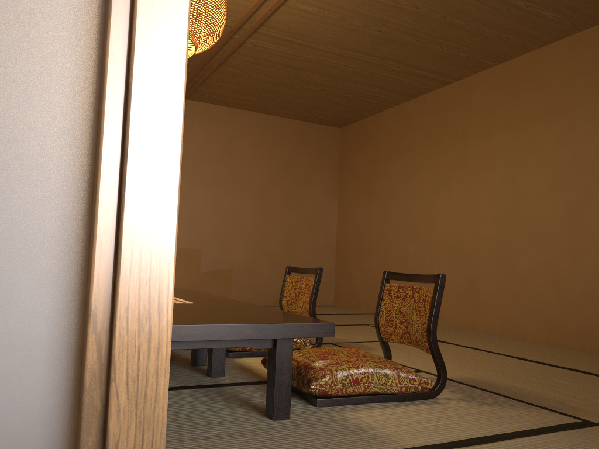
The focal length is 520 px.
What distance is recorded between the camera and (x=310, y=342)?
10.5 ft

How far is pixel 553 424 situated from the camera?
1.95 m

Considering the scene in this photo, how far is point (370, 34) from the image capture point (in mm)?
4334

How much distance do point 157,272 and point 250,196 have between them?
21.2ft

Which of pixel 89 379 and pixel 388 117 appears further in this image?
pixel 388 117

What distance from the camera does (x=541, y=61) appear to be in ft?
14.5

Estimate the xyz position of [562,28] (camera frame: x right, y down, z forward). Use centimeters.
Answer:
(207, -162, 407)

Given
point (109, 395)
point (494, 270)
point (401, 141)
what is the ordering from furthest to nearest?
point (401, 141) > point (494, 270) > point (109, 395)

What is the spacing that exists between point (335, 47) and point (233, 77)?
1.34m

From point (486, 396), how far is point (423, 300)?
0.51 metres

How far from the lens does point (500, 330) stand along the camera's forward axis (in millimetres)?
4619

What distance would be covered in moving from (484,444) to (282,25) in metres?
3.57

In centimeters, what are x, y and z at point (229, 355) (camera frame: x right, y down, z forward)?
(-41, 70, 300)

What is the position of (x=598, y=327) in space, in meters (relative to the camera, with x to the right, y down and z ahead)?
(2.21, 0.68, 3.83)

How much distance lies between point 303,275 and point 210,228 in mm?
1436

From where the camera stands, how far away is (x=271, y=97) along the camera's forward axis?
610 centimetres

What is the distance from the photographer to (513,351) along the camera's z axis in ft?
12.3

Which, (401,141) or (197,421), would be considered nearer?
(197,421)

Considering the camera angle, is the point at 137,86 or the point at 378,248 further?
the point at 378,248

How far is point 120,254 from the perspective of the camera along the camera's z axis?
224 mm

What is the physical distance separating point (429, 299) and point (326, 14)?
2650 millimetres

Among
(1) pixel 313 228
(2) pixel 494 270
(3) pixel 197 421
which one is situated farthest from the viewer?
(1) pixel 313 228

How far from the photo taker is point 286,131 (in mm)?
6910
